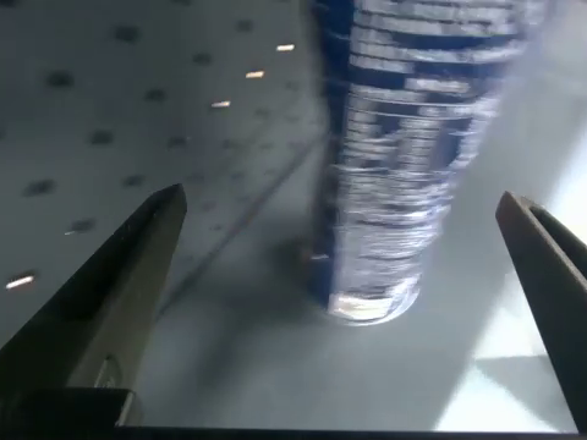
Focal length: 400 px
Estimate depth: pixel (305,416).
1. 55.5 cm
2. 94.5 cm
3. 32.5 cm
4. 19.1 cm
4.
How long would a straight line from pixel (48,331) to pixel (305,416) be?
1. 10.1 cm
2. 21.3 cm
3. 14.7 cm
3.
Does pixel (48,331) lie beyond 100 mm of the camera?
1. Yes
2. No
2.
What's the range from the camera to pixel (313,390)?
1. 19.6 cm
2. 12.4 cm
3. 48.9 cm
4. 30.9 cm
1.
